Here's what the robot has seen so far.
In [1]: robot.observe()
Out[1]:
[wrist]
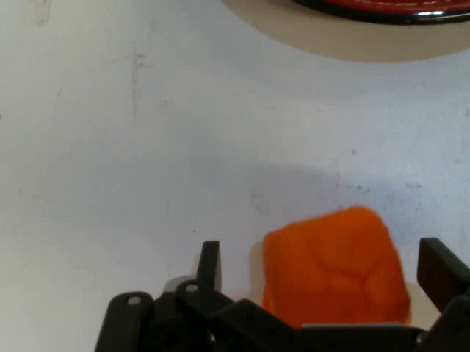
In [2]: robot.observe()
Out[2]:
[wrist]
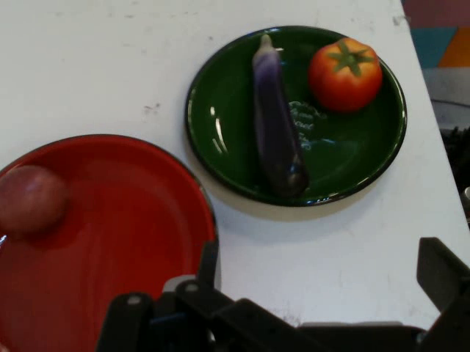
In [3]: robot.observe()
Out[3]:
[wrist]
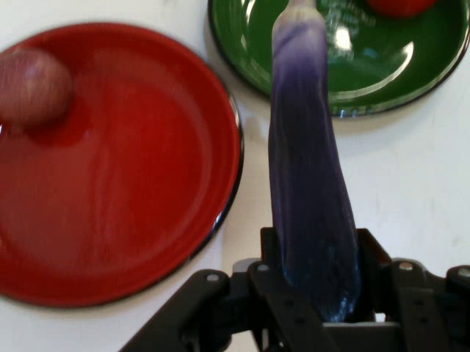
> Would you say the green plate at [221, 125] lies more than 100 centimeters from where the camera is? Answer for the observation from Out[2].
no
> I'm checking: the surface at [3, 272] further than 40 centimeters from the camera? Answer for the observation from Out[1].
no
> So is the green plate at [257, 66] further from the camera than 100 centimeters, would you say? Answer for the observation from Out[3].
no
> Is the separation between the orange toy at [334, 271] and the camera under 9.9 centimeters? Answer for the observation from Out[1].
no
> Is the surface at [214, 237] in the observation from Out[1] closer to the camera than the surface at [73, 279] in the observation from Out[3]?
yes
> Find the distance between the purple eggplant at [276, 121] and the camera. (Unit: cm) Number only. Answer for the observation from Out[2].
43
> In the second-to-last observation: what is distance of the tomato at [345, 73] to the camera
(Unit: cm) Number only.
44
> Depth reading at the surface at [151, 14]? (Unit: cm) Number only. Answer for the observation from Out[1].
25
